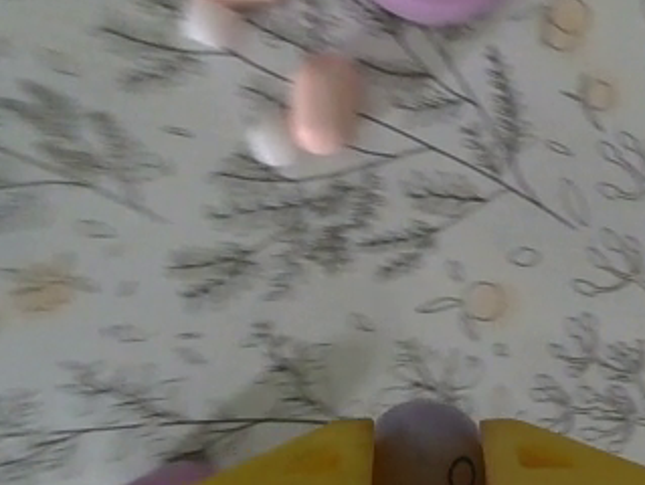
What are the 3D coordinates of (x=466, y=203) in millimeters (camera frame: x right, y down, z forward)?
(33, -9, 178)

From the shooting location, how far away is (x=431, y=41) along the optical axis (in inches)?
6.91

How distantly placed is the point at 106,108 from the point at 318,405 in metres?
0.08

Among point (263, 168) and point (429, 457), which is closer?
point (429, 457)

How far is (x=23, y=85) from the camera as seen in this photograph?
17.6 cm

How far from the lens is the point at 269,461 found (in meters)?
0.08

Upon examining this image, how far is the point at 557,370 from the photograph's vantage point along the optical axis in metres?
0.18

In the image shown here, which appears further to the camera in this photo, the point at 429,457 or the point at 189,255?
the point at 189,255

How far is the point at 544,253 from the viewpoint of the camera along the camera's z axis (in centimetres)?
17.8

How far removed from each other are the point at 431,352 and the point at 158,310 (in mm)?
61

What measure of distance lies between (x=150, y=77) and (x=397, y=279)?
70mm

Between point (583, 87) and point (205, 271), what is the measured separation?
0.10 m

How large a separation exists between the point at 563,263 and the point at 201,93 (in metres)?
0.09

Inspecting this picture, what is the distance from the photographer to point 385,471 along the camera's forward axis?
8.9 centimetres

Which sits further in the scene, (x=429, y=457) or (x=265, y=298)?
(x=265, y=298)

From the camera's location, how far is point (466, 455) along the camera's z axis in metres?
0.09

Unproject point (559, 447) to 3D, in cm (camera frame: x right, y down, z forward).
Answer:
(2.5, 2.1, 8.2)

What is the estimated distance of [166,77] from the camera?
17.6cm

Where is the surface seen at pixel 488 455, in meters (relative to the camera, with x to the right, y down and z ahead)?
(0.017, 0.022, 0.081)

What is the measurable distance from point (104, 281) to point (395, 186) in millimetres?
66

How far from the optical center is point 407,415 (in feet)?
0.31
